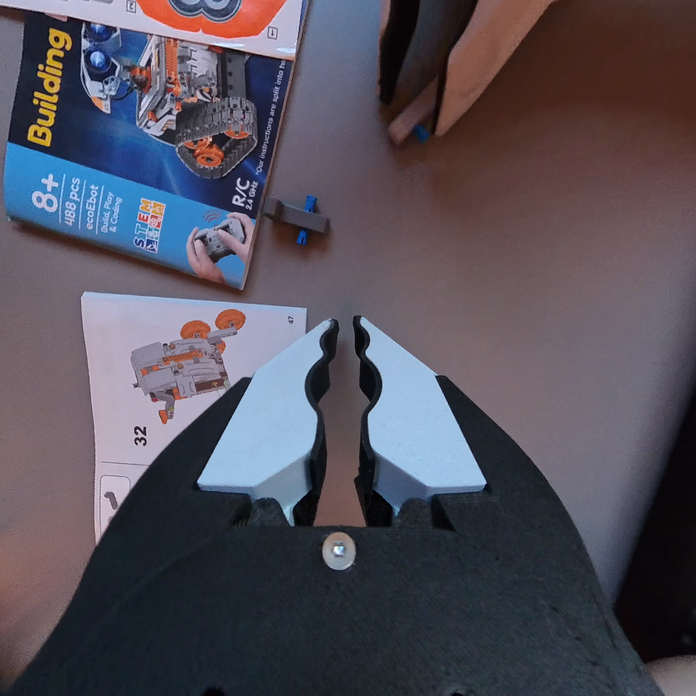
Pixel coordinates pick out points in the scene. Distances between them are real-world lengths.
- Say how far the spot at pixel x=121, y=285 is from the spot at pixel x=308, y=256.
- 10.5 centimetres
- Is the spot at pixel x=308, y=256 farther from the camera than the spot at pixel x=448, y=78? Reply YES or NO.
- YES
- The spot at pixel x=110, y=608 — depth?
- 4.7 centimetres
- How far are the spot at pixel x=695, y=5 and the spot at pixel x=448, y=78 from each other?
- 13.2 centimetres
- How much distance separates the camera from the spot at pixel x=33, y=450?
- 18.0 centimetres
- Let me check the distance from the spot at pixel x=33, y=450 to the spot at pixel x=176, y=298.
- 13.5 centimetres
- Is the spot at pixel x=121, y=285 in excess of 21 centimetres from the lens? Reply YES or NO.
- NO
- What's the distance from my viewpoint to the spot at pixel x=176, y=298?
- 16.2 centimetres
